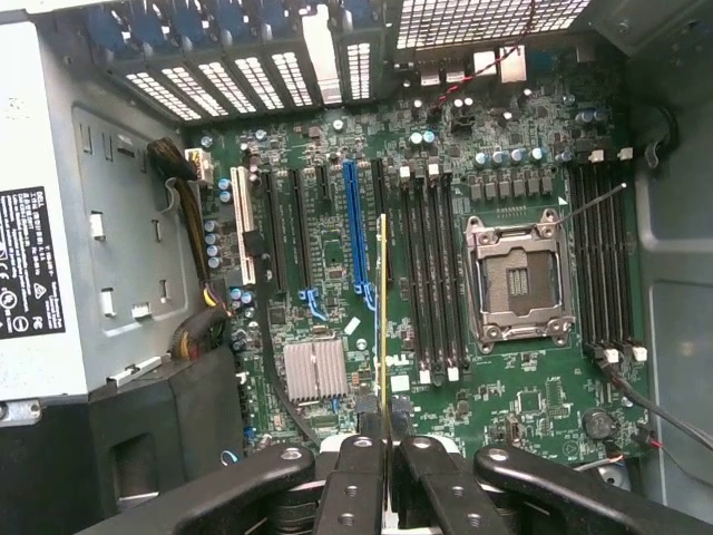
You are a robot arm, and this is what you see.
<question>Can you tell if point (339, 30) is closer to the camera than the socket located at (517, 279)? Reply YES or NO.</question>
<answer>YES.</answer>
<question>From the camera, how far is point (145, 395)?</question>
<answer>Point (145, 395) sits about 0.211 m away.</answer>
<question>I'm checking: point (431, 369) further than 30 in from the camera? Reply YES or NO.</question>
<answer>NO.</answer>
